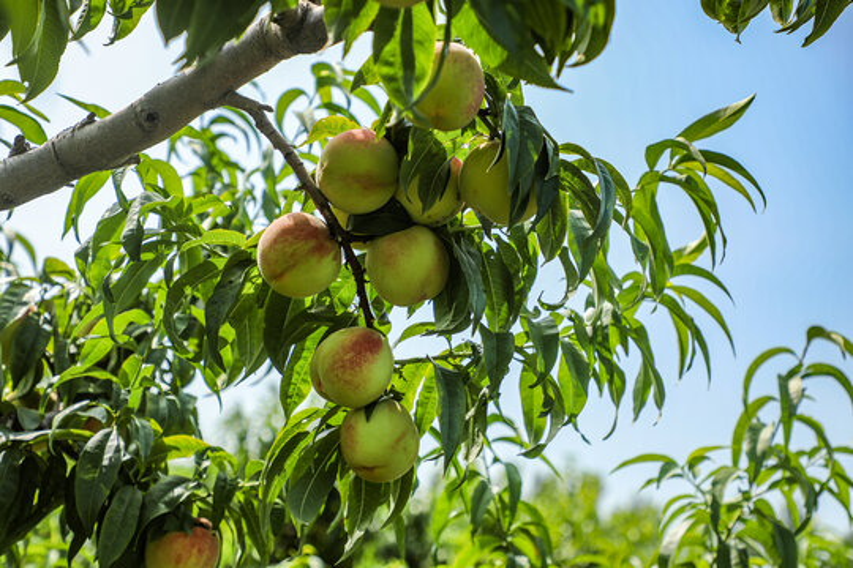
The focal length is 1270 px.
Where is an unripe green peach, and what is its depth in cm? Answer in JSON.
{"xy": [452, 90], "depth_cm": 92.3}
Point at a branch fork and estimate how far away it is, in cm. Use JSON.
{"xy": [310, 190], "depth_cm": 106.3}
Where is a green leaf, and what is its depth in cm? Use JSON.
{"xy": [225, 300], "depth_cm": 105.9}
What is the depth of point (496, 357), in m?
1.01
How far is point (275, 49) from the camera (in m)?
0.98
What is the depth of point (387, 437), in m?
1.03
